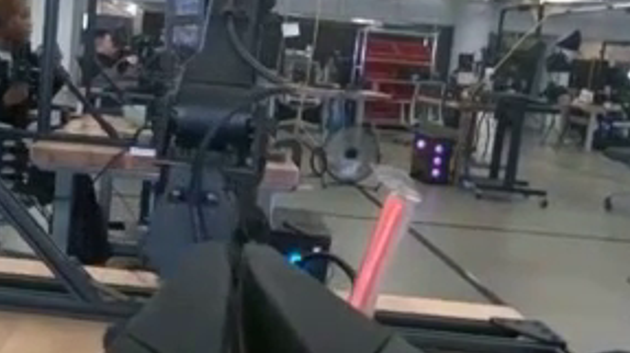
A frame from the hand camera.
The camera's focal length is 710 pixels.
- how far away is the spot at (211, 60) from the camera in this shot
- Roughly 56.4 centimeters.
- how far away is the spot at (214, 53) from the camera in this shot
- Roughly 56.8 centimeters.
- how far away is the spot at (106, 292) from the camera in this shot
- Roughly 78.4 centimeters.
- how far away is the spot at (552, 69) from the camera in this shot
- Roughly 542.0 centimeters.
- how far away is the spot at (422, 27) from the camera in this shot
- Roughly 527.6 centimeters.
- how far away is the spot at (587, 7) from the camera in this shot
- Roughly 542.5 centimeters.
